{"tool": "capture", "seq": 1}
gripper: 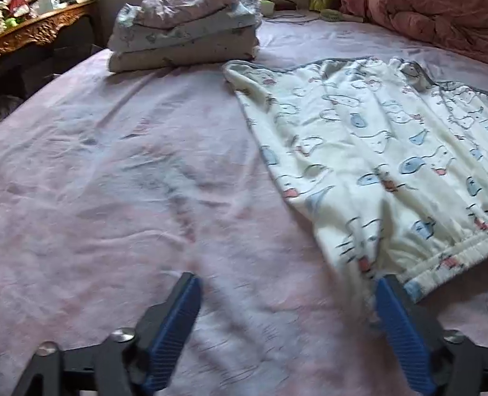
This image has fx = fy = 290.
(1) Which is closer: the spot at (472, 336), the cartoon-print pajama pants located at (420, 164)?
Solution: the spot at (472, 336)
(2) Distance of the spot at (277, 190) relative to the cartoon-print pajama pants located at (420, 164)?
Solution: about 0.121 m
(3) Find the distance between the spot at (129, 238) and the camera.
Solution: about 0.180 m
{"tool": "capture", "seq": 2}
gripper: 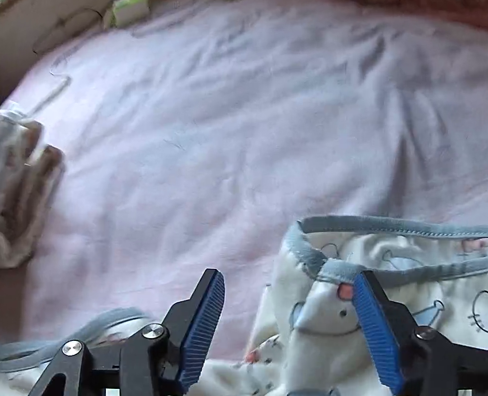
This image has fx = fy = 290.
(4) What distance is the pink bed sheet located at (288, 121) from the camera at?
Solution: about 0.256 m
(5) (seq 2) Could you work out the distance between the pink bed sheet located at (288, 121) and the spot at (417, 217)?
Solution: about 0.141 m
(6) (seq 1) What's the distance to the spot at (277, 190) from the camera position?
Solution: about 0.198 m
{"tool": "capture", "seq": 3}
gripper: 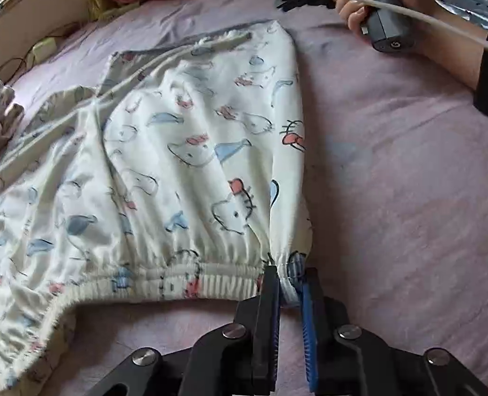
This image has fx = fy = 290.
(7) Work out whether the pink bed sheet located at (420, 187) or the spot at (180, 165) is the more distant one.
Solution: the spot at (180, 165)
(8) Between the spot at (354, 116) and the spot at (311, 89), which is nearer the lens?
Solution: the spot at (354, 116)
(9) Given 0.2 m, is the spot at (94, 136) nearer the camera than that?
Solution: nope
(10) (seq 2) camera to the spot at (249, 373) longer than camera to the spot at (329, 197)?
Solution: nope
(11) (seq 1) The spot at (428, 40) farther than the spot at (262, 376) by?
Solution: about 0.586 m
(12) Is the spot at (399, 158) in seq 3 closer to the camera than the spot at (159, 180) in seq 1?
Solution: yep
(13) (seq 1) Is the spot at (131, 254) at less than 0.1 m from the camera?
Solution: nope
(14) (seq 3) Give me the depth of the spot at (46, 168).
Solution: about 0.252 m
